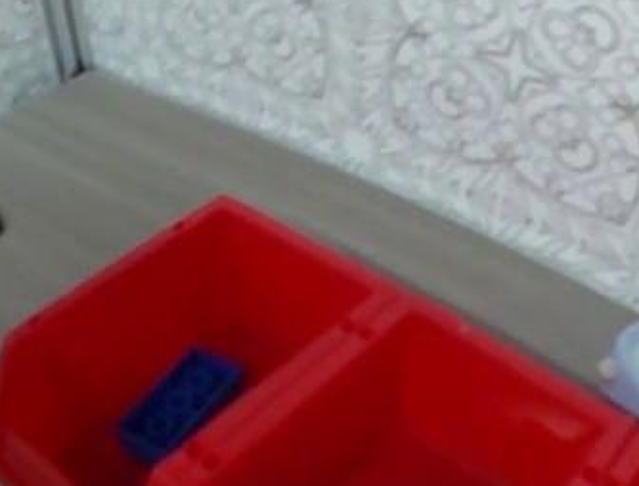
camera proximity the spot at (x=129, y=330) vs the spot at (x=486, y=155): the spot at (x=129, y=330)
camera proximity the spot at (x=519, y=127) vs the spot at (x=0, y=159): the spot at (x=519, y=127)
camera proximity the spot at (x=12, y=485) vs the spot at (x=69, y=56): the spot at (x=12, y=485)
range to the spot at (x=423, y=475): 37 cm
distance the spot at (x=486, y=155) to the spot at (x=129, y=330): 26 cm
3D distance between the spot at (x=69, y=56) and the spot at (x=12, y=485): 55 cm
